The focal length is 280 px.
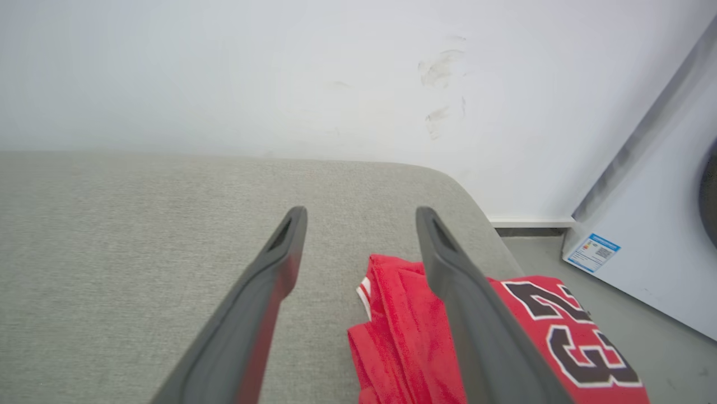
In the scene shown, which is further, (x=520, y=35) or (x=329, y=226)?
(x=520, y=35)

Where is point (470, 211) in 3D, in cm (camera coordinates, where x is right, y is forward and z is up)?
(15.8, 38.0, -1.9)

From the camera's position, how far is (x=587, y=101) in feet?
1.913

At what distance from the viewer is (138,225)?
0.863 ft

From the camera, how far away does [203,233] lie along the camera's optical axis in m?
0.266

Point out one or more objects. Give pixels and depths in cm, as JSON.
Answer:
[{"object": "white appliance", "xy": [650, 225], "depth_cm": 66.4}]

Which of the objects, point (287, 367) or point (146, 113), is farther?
point (146, 113)

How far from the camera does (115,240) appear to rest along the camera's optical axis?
24.5 centimetres

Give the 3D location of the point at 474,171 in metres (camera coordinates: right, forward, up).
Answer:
(0.288, 0.670, 0.063)

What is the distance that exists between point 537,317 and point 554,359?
0.111ft

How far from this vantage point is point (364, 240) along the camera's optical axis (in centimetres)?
28.8

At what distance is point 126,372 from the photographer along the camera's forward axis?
0.169 metres

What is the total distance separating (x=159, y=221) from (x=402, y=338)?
0.843 ft

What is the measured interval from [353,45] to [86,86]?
48.7cm

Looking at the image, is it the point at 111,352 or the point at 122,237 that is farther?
the point at 122,237

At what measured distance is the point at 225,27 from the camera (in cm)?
44.0

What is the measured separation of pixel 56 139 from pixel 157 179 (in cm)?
42.0

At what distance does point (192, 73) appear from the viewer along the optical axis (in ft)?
1.566
